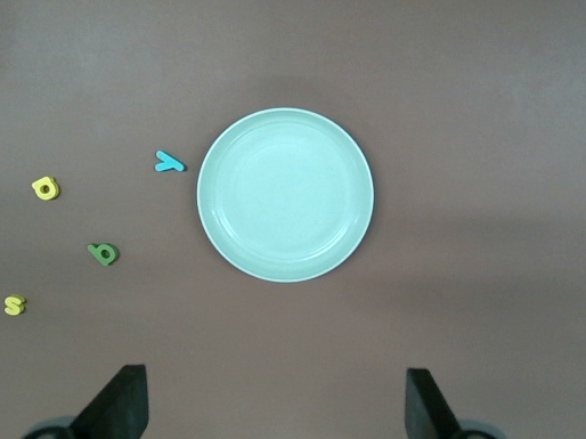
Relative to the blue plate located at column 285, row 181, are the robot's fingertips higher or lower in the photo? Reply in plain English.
The robot's fingertips are lower in the photo.
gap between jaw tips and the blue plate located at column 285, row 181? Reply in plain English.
Distance is 36.4 centimetres.
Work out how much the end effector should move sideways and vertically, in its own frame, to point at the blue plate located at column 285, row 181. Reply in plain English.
Move the gripper 1.4 centimetres to the left and 6.0 centimetres up.
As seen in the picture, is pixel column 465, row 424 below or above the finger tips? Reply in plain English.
Pixel column 465, row 424 appears below the finger tips in the picture.
